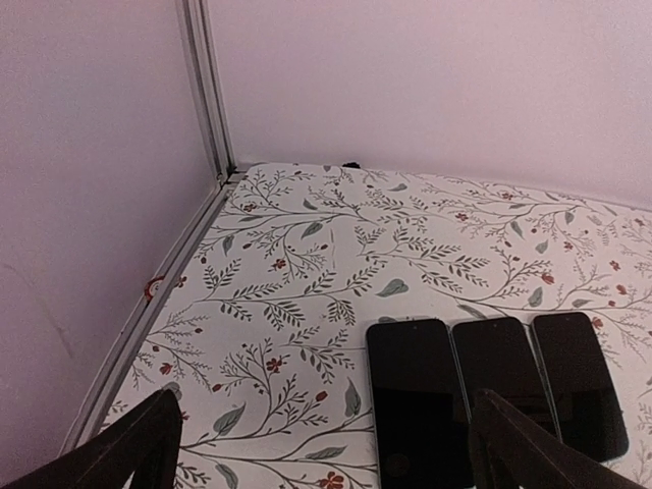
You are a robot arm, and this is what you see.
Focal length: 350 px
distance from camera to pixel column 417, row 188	44cm
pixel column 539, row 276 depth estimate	32cm
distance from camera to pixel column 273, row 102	46cm
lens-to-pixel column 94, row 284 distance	30cm
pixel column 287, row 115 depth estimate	47cm
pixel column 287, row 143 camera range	50cm
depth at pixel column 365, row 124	45cm
